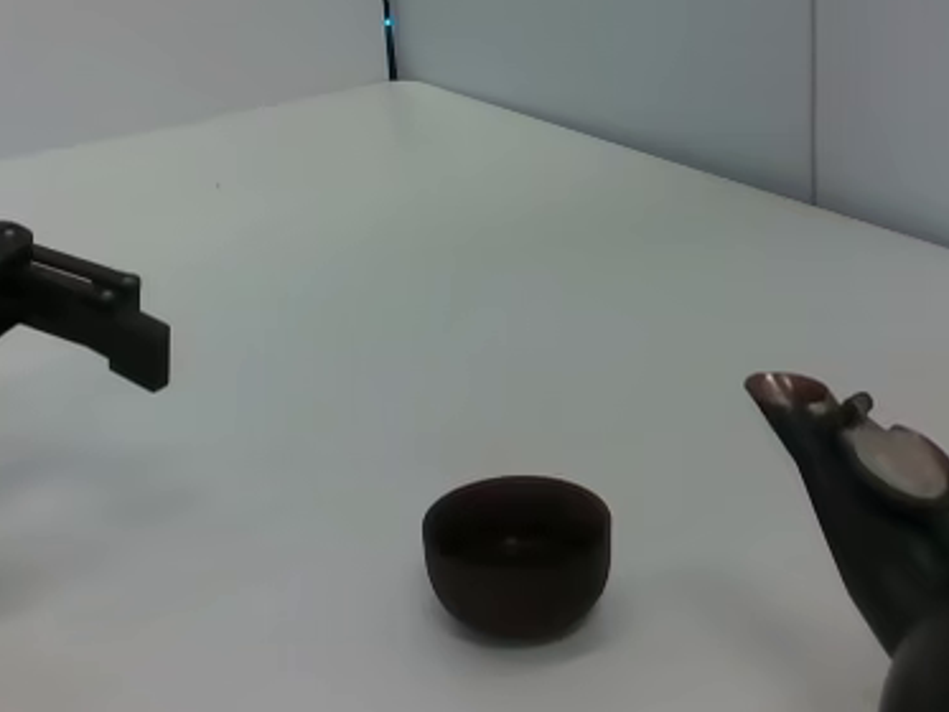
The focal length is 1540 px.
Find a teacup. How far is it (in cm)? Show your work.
Pixel: (520, 553)
Opposite edges: (426, 560), (609, 560)
Size in the image = 609 - 426 = 183 px
Real size: about 4.9 cm
Distance from the camera = focal length * real size / size in the image = 1540 * 4.9 / 183 = 41.2 cm
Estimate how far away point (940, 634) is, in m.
0.290
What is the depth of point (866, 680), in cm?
39.8
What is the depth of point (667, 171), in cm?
82.5
